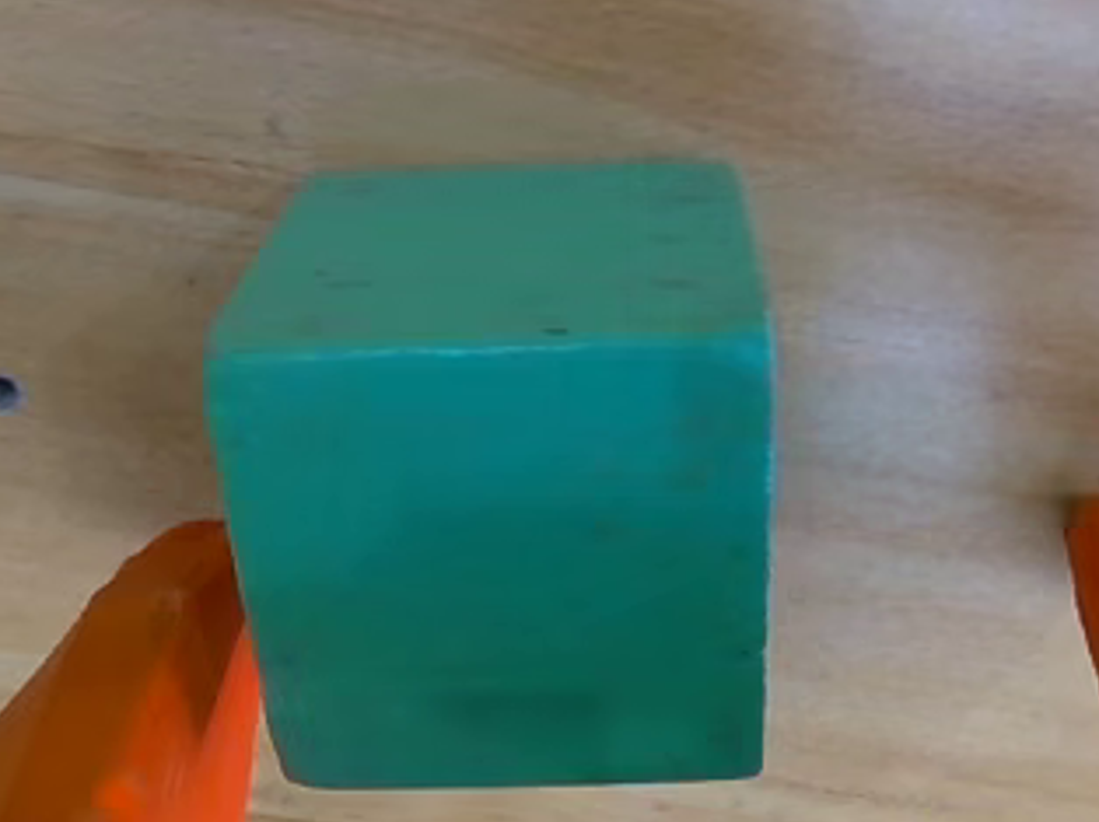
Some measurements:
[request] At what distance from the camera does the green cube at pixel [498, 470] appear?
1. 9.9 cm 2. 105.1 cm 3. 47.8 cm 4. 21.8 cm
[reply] 1
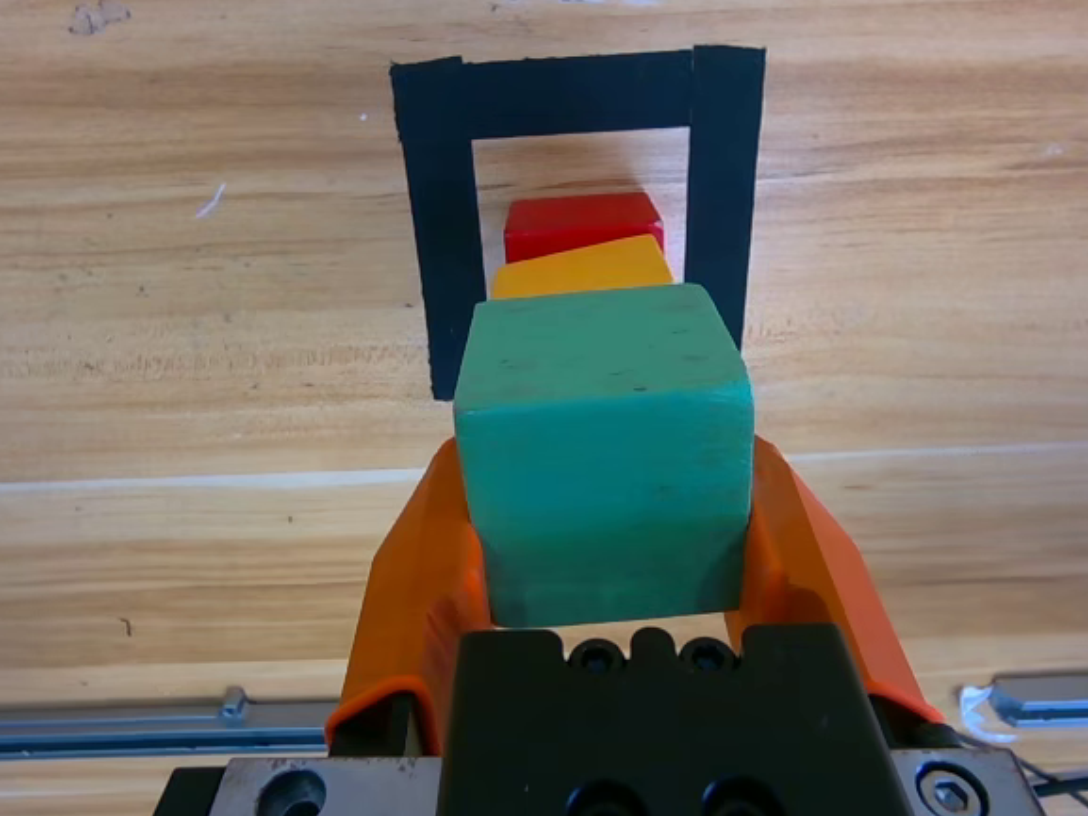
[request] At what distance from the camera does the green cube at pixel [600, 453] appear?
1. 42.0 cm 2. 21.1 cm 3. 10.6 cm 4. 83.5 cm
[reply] 3
